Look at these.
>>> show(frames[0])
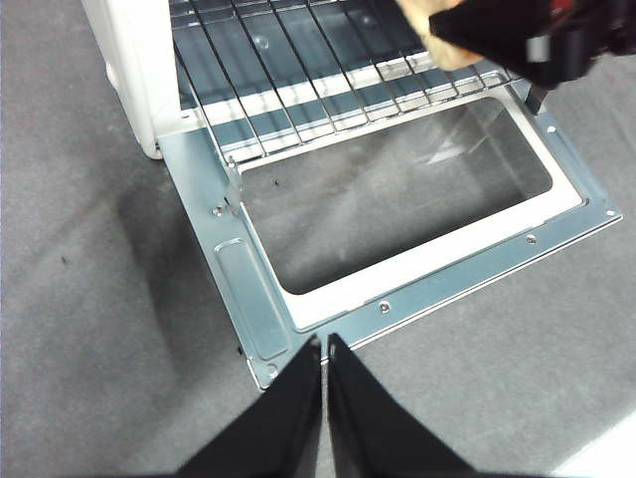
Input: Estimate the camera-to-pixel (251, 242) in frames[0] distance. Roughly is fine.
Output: Estimated at 27 cm.
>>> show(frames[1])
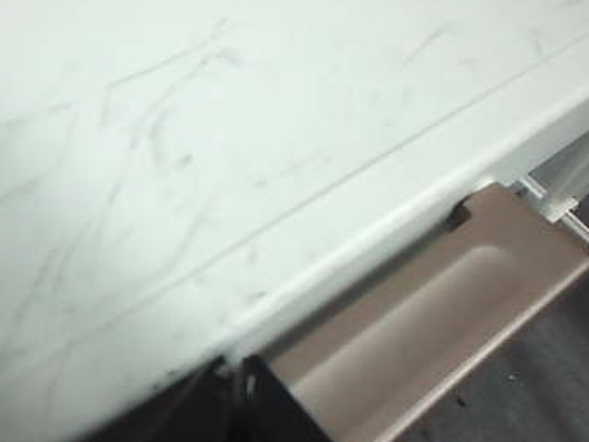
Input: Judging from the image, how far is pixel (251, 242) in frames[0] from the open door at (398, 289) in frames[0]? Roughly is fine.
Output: ~9 cm
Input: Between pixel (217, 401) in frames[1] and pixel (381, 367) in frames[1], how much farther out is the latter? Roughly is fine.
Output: Around 4 cm deeper.
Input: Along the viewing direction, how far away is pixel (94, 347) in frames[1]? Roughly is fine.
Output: It's 12 cm away.
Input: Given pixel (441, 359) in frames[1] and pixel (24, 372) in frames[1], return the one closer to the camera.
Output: That would be pixel (24, 372) in frames[1].
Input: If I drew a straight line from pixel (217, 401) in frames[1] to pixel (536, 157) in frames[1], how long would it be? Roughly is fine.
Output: Best guess: 12 cm.
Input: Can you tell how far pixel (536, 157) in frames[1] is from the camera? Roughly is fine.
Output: Its depth is about 19 cm.
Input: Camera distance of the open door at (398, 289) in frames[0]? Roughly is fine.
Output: It's 28 cm away.
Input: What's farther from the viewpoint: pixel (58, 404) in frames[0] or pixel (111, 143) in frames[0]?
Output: It would be pixel (111, 143) in frames[0].
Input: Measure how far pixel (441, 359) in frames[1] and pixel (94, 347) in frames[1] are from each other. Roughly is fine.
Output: Somewhere around 6 cm.
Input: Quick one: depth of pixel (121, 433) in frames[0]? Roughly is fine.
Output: That's 25 cm.
